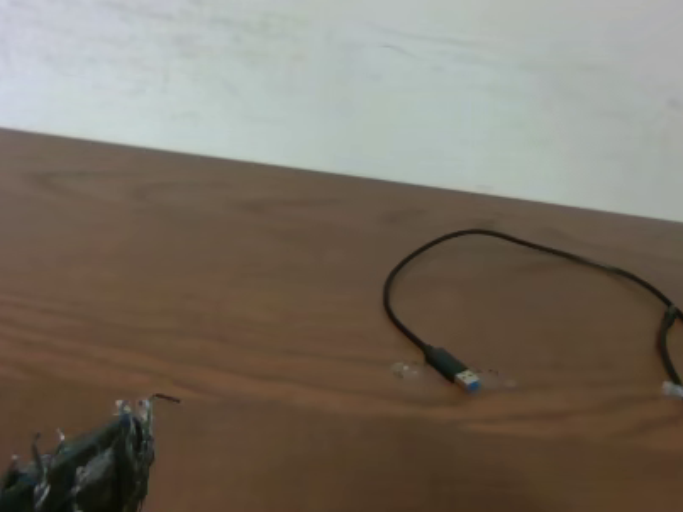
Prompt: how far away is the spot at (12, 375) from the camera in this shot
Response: Maybe 0.336m.

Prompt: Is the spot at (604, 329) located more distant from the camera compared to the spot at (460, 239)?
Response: no

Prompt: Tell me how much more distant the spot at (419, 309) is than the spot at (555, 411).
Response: Approximately 0.085m.

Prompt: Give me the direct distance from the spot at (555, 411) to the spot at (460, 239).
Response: Roughly 0.218m.

